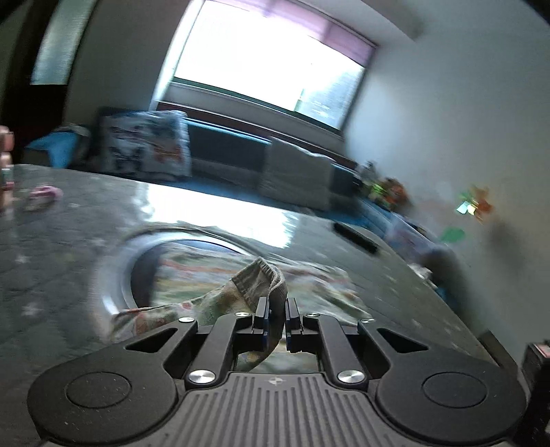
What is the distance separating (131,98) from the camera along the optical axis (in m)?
1.49

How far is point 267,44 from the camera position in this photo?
2140mm

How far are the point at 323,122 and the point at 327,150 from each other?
49.2 centimetres

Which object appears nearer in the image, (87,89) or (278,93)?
(87,89)

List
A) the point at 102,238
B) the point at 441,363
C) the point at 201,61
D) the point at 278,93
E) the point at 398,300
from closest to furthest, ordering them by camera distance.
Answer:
the point at 441,363, the point at 102,238, the point at 398,300, the point at 201,61, the point at 278,93

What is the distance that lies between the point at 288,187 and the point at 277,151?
0.29m

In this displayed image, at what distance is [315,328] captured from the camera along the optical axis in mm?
107

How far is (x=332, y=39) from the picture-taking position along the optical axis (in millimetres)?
2207

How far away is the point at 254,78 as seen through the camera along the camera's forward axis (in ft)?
7.66

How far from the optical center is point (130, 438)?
3.3 cm

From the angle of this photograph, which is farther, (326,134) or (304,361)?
(326,134)

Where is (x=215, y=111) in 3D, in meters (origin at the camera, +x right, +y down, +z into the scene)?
(-0.615, -1.290, 2.267)

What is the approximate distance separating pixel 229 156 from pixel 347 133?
5.461ft

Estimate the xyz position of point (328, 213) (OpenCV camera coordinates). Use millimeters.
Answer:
(413, -225, 2053)

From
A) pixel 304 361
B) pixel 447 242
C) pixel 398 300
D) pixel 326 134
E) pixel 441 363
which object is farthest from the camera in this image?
pixel 326 134

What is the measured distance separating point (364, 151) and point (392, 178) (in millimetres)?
598

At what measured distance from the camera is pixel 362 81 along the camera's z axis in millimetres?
2565

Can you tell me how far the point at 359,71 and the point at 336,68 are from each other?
12.61 inches

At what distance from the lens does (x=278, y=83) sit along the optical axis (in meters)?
2.43

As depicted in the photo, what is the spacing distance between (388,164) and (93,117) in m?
2.59

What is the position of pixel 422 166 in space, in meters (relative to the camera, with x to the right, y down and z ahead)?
(1.208, -0.616, 1.825)

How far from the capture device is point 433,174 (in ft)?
5.65

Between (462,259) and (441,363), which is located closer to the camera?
(441,363)
